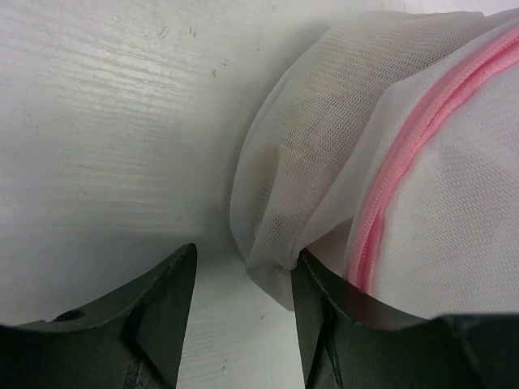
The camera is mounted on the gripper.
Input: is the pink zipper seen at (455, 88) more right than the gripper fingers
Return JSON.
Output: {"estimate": true}
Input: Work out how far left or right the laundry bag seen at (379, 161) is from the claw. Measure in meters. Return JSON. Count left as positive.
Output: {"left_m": -0.041}
